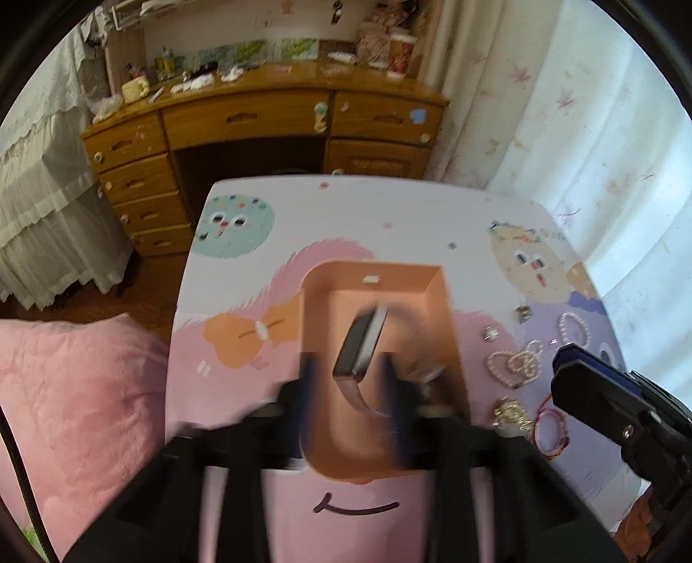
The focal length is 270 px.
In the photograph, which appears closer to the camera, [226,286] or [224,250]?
[226,286]

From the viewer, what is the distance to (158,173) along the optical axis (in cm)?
64.4

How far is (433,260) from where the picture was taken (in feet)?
1.019

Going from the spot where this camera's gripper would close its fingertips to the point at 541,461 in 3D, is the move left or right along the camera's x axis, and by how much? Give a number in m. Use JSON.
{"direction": "right", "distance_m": 0.058}

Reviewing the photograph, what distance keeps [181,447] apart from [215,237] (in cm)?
28.3

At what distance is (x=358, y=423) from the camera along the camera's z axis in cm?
20.2

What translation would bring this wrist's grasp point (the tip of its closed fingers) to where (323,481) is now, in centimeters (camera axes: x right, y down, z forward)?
(-1.7, 11.6, 4.4)

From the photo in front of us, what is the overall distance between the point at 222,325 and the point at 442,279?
0.213 meters

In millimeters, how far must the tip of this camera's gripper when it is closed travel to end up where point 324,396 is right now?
96

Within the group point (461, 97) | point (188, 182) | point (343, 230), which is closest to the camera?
point (343, 230)

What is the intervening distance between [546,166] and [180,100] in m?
0.912

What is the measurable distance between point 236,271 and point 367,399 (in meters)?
0.187

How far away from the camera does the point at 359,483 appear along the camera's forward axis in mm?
176

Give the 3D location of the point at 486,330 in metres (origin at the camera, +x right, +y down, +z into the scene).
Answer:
(0.157, 0.040, 0.262)

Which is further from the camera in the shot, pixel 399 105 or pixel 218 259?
pixel 399 105

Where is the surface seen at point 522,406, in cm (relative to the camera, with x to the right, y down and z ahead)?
(19.0, 12.0, 22.0)

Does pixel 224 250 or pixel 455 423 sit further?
pixel 224 250

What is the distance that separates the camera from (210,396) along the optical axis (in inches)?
7.87

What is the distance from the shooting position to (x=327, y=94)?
0.562m

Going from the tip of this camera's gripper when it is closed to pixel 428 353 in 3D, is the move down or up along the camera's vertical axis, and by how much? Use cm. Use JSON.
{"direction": "down", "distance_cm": 2.2}

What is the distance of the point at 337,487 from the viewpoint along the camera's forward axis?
6.78 inches

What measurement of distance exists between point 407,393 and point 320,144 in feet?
2.648

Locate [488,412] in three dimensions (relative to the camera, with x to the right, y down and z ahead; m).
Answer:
(0.143, 0.117, 0.216)

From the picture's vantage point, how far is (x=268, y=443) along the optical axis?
0.071 meters

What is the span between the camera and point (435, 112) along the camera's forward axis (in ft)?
2.046

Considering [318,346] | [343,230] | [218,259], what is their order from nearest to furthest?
[318,346]
[218,259]
[343,230]

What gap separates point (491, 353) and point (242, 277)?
0.280m
